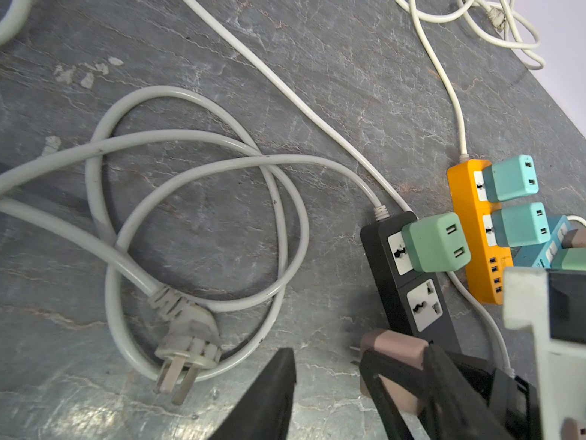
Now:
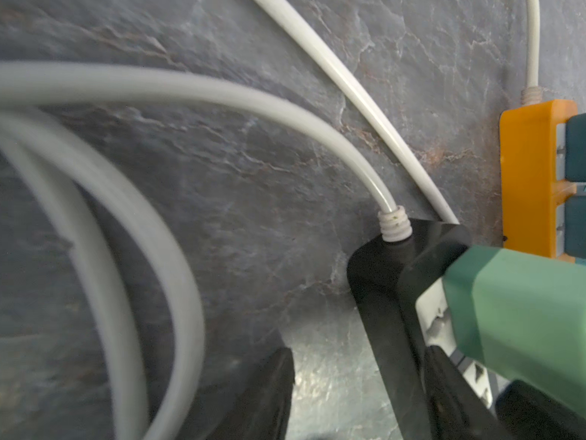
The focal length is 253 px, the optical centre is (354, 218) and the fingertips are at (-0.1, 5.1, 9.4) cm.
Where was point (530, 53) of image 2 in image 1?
[460, 137]
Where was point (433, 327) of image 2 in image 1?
[398, 253]
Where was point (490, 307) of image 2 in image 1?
[415, 235]
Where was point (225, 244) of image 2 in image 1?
[313, 213]
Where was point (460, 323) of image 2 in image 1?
[410, 251]
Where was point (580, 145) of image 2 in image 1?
[490, 182]
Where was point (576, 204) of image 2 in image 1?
[495, 214]
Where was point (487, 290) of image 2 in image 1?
[413, 228]
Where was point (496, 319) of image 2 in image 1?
[418, 239]
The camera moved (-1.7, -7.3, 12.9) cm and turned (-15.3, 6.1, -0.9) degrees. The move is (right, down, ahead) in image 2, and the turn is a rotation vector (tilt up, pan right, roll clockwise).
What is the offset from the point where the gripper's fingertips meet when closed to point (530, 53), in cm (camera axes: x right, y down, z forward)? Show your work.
In image 1: (460, 137)
Lens distortion: small
With the camera's turn undone = (460, 137) rotated by (15.3, -6.1, 0.9) degrees = (443, 61)
Parallax in x = 443 − 530 = -87 px
Pixels from centre = 443 − 354 = 89 px
Depth = (focal length × move right − pixels from centre × move ahead) / parallax = (253 × (-1.7) − 89 × 12.9) / (-87) = (-430.1 − 1148.1) / (-87) = -1578.2 / (-87) = 18.1 cm
Right of the camera ≈ 12.6 cm
Down from the camera ≈ -11.0 cm
From the fingertips = (right, down, depth) − fingertips = (12.6, -11.0, 18.1) − (-0.1, 5.1, 9.4) = (12.7, -16.1, 8.7) cm
Would the fingertips close on that exact spot? no
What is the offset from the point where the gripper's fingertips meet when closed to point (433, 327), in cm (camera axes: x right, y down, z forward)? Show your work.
In image 1: (398, 253)
Lens distortion: small
With the camera's turn undone = (398, 253) rotated by (15.3, -6.1, 0.9) degrees = (370, 185)
Parallax in y = 185 − 327 = -142 px
Pixels from centre = 185 − 218 = -33 px
Depth = (focal length × move down − pixels from centre × move ahead) / parallax = (253 × (-7.3) − (-33) × 12.9) / (-142) = (-1846.9 − (-425.7)) / (-142) = -1421.2 / (-142) = 10.0 cm
Right of the camera ≈ 3.2 cm
Down from the camera ≈ 4.0 cm
From the fingertips = (right, down, depth) − fingertips = (3.2, 4.0, 10.0) − (-0.1, 5.1, 9.4) = (3.3, -1.1, 0.6) cm
Would the fingertips close on that exact spot? maybe
